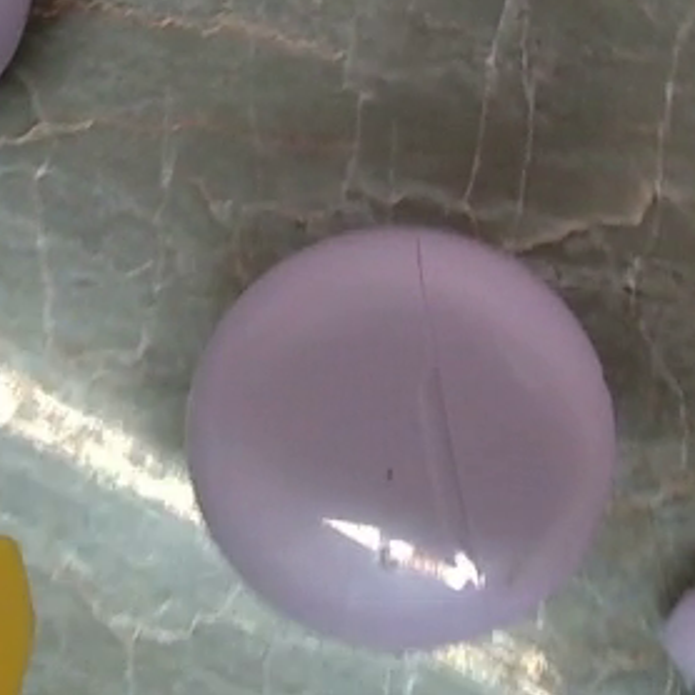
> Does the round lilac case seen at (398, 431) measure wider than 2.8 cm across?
Yes
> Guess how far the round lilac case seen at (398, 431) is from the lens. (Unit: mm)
106
